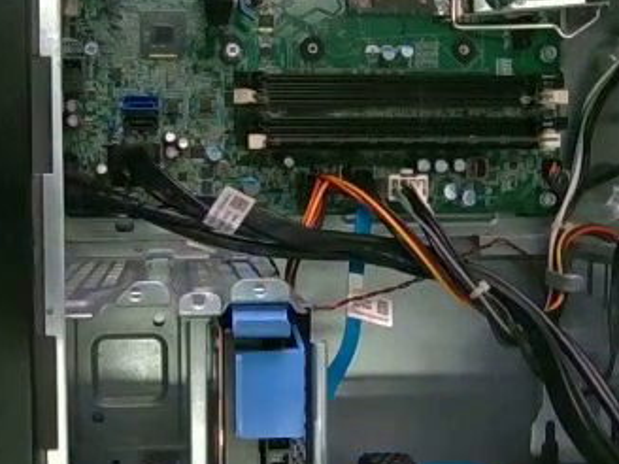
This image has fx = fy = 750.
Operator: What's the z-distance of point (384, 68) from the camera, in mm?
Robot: 368 millimetres
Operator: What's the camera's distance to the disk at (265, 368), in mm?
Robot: 224 millimetres
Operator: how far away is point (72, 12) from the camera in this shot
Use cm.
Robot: 33 centimetres
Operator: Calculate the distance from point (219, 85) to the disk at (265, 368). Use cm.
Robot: 17 centimetres
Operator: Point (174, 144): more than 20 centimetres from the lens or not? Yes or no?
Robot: Yes
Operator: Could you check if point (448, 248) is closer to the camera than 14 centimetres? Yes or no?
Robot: No
